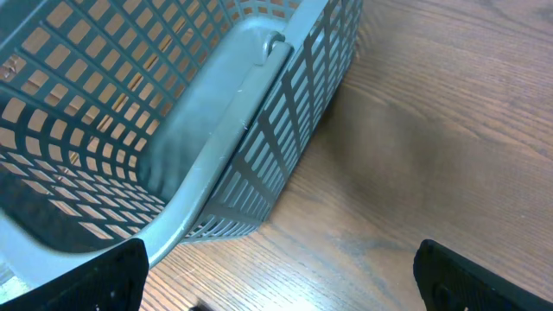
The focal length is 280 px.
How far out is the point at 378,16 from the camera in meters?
0.49

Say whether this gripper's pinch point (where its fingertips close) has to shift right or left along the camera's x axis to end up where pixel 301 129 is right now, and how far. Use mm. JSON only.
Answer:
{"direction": "right", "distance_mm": 27}

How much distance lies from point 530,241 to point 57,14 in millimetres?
592

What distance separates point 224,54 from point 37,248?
418mm

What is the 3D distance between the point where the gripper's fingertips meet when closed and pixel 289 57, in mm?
112

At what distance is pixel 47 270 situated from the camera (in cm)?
13.5

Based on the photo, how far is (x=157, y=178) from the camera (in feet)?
1.42

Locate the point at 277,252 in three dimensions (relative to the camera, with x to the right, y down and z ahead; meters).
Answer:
(-0.002, 0.132, 0.383)

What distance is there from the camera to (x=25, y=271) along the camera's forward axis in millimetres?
137

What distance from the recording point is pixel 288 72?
0.21m

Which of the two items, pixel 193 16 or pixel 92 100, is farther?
pixel 193 16

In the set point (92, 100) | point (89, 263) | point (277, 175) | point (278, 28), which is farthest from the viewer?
point (278, 28)

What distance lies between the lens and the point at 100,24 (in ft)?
1.08

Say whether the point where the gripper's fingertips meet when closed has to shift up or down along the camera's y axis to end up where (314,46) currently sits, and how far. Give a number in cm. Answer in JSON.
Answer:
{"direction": "up", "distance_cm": 12.9}

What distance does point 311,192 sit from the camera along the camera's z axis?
40.3cm

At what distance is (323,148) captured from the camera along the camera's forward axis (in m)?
0.42

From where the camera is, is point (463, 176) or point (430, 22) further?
point (430, 22)

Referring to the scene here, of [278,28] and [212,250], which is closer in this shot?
[212,250]

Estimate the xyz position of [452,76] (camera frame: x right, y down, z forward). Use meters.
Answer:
(0.265, -0.121, 0.425)

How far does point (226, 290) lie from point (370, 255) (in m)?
0.20

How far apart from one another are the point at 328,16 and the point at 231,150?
0.514 ft

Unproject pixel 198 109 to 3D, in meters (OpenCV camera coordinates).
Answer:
(-0.133, -0.077, 0.463)

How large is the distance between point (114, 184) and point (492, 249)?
18.82 inches

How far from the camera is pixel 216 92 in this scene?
0.47 metres

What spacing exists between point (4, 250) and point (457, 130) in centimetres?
47.4

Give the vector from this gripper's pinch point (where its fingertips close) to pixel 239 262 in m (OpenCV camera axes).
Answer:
(-0.053, 0.113, 0.293)

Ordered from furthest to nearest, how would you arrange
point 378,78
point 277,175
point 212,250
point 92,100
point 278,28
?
point 278,28, point 378,78, point 212,250, point 92,100, point 277,175
